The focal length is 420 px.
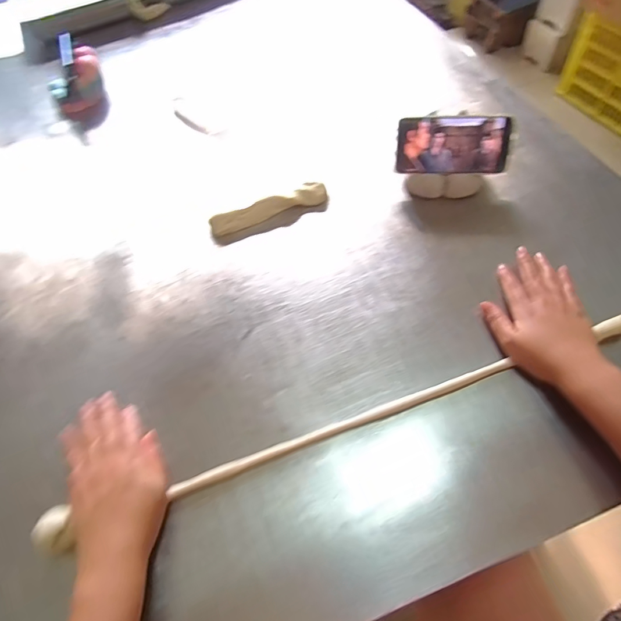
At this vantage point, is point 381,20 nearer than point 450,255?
No

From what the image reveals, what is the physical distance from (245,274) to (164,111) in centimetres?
42.3

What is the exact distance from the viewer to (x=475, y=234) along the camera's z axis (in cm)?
56.2

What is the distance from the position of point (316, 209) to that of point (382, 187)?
10.4cm

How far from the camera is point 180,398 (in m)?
0.46

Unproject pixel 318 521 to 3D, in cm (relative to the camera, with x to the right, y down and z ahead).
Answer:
(0.7, 19.6, 38.9)

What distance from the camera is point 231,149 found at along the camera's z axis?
0.70 metres

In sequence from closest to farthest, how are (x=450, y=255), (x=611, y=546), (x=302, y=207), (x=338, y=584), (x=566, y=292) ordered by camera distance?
1. (x=338, y=584)
2. (x=566, y=292)
3. (x=450, y=255)
4. (x=302, y=207)
5. (x=611, y=546)

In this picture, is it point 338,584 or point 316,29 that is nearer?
point 338,584

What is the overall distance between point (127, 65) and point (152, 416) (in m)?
0.83

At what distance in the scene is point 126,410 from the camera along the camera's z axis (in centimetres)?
43.8

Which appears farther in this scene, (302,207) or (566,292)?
(302,207)

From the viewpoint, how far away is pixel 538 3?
189.6cm

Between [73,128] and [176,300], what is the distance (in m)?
0.48

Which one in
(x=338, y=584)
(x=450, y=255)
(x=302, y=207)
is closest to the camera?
(x=338, y=584)

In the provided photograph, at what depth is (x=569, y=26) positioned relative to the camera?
69.34 inches

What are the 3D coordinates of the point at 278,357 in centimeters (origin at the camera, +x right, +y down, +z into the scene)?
(-3.7, 5.5, 48.3)

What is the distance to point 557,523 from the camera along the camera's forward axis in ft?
1.26

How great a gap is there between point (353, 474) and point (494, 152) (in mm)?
461

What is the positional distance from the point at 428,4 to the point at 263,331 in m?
2.49

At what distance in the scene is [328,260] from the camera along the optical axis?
0.55 metres

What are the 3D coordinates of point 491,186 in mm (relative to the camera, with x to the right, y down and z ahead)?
(259, -177, 599)

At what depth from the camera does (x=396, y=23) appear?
93.0 cm
